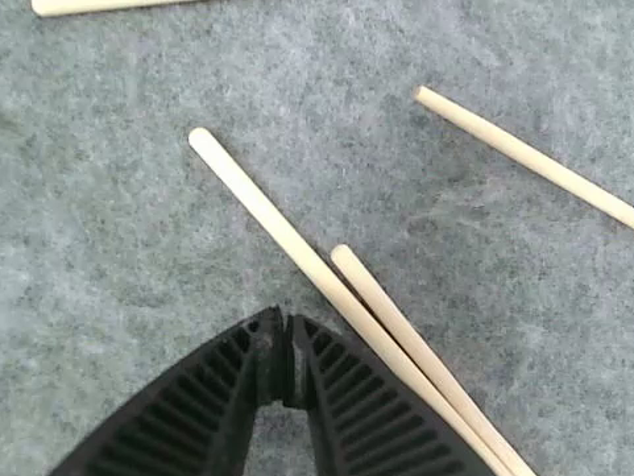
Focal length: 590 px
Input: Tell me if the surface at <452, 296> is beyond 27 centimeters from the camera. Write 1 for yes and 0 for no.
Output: 0
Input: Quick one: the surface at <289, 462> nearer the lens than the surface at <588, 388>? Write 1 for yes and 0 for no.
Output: 1
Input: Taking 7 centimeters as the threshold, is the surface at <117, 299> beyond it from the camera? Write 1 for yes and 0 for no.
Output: 1
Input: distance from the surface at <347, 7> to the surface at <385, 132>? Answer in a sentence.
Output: The real-world distance between the surface at <347, 7> and the surface at <385, 132> is approximately 3.8 centimeters.
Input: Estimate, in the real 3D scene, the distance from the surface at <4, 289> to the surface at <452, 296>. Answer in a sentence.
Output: The distance of the surface at <4, 289> from the surface at <452, 296> is about 11.2 centimeters.
